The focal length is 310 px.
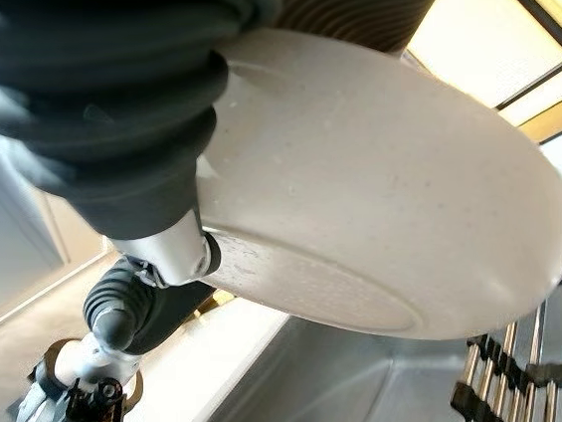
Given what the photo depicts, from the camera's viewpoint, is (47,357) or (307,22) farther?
(47,357)

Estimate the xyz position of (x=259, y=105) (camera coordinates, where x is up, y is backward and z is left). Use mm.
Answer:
(28, -83, 6)

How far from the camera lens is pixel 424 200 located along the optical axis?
8.9 cm

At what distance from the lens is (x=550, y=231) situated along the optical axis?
0.330 ft

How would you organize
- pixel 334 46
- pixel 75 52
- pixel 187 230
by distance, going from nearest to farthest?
pixel 75 52, pixel 334 46, pixel 187 230

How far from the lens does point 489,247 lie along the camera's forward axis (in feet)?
0.321

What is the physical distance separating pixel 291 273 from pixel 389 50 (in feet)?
0.329

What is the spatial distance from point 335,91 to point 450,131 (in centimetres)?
2.8

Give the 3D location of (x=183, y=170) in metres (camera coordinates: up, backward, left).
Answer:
(0.010, -0.073, 0.023)

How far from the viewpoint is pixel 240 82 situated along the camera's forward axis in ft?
0.256

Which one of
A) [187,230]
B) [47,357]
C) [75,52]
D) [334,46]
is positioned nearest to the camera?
[75,52]

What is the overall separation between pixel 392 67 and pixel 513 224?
2.37 inches

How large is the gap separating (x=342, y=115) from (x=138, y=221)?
6.0 centimetres

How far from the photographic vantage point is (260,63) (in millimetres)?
72

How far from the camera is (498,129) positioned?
7.8cm

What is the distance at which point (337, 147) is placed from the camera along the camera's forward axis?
0.280ft

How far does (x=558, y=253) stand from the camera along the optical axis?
10.6 centimetres

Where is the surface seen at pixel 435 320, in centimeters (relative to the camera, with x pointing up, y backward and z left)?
(-4.2, -12.4, -5.9)

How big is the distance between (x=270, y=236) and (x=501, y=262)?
0.235 feet

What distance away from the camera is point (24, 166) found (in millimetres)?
61

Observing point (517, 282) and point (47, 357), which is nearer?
point (517, 282)

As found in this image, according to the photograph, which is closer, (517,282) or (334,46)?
(334,46)
